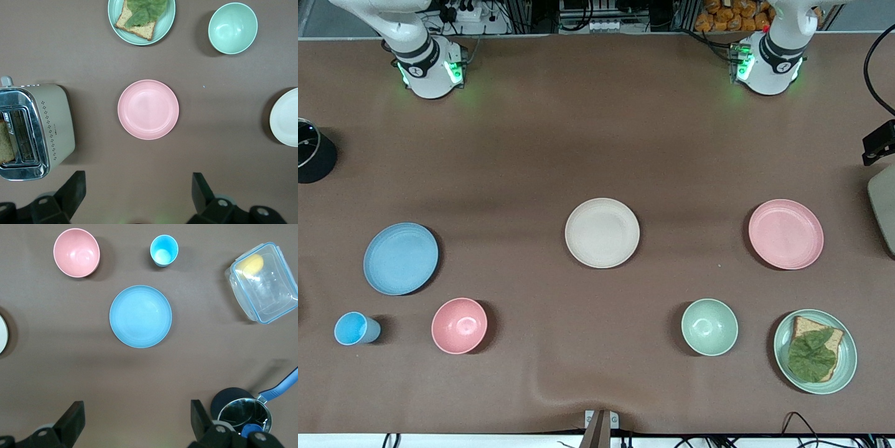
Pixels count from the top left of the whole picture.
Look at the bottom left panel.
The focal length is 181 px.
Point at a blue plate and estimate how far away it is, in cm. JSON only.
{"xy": [140, 316], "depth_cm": 59.7}
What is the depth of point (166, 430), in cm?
66.0
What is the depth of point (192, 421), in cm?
14.4
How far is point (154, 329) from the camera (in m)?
0.60
